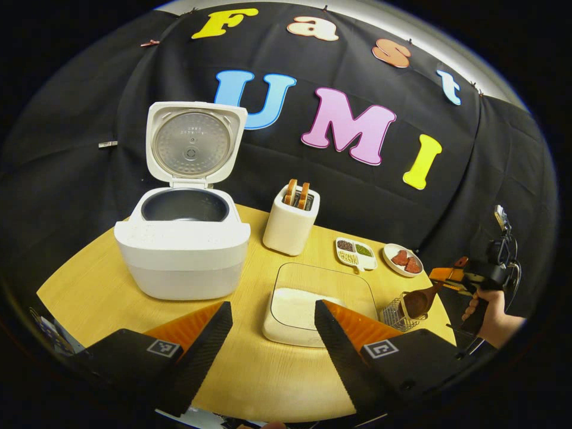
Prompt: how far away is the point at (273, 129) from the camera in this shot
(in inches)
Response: 27.2 inches

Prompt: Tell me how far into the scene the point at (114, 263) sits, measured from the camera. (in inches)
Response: 12.5 inches

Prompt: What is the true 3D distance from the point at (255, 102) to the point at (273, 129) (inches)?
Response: 6.2 inches

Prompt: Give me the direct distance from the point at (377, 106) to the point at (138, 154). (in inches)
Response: 43.7 inches

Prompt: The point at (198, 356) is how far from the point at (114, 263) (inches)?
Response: 18.3 inches

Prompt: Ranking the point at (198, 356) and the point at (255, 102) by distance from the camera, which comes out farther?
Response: the point at (255, 102)

